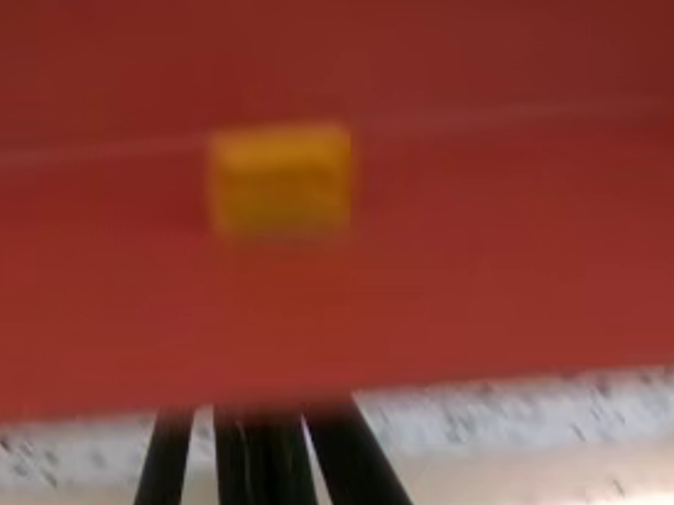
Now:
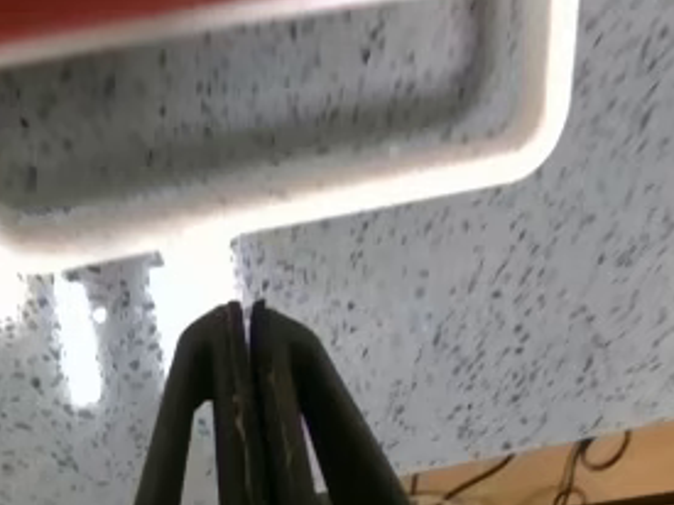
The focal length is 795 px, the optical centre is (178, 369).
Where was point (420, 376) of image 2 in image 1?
out of view
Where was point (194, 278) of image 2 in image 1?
out of view
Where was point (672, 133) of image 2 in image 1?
out of view
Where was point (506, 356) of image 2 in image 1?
out of view
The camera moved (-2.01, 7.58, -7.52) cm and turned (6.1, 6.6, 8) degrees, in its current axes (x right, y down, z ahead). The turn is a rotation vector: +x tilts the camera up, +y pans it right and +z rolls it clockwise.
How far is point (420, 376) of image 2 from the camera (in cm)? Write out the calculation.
In image 1: out of view, so can't triangulate
Depth by eye ≈ 25.8 cm
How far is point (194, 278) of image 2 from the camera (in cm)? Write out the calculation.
In image 1: out of view, so can't triangulate
Depth by eye ≈ 22.9 cm
